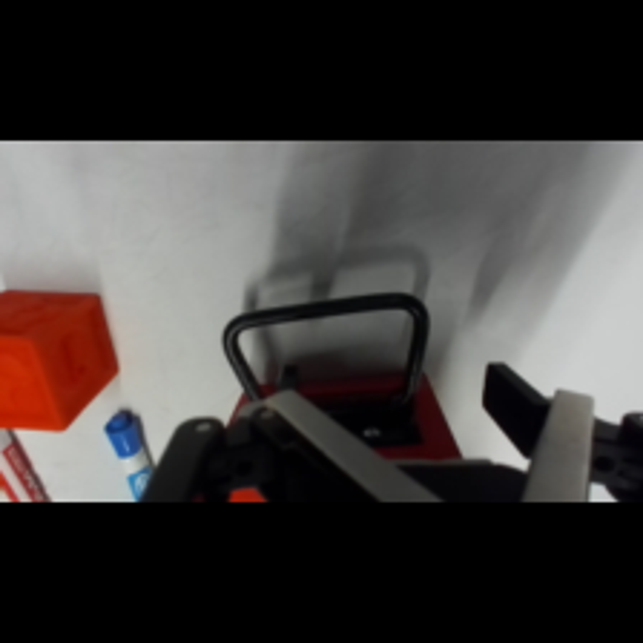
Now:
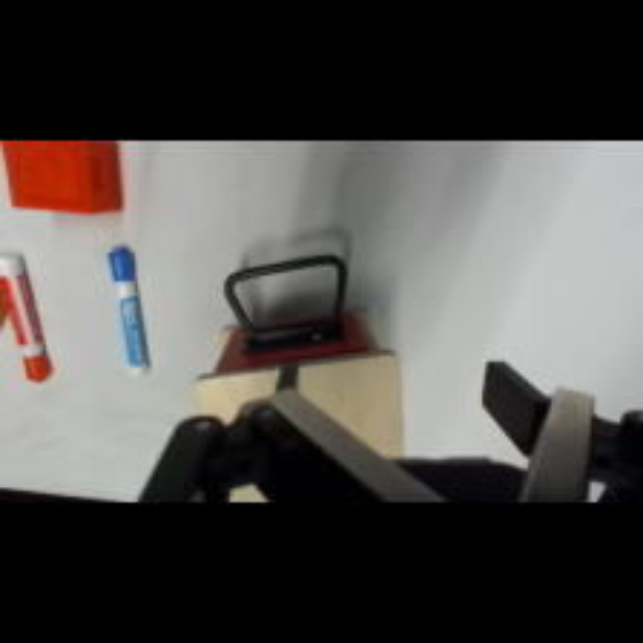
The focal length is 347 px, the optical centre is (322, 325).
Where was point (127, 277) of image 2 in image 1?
[134, 448]
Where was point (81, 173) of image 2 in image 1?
[41, 385]
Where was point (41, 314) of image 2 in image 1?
[41, 476]
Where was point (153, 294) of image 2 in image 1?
hidden
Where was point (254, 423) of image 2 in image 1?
on the gripper
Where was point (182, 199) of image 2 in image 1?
[194, 357]
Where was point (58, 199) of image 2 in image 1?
[18, 413]
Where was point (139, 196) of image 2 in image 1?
[137, 355]
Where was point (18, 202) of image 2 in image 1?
out of view
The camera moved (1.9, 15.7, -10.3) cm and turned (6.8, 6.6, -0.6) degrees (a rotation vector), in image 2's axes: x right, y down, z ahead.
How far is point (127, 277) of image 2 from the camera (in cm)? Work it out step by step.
Match in image 1: (134, 448)
Lens distortion: small
With the camera's turn undone = (134, 448) rotated by (-6.8, -6.6, 0.6) degrees = (65, 506)
Shift in y = 506 - 277 = 229 px
Pixels from centre = 506 - 325 = 181 px
Depth = (focal length * move down - pixels from centre * move ahead) / shift = (347 * 15.7 - 181 * (-10.3)) / 229 = (5447.9 - (-1864.3)) / 229 = 7312.2 / 229 = 31.9 cm
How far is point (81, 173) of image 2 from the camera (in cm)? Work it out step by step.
Match in image 1: (41, 385)
Lens distortion: small
With the camera's turn undone = (41, 385) rotated by (-6.8, -6.6, 0.6) degrees = (-44, 434)
Shift in y = 434 - 173 = 261 px
Pixels from centre = 434 - 325 = 109 px
Depth = (focal length * move down - pixels from centre * move ahead) / shift = (347 * 15.7 - 109 * (-10.3)) / 261 = (5447.9 - (-1122.7)) / 261 = 6570.6 / 261 = 25.2 cm
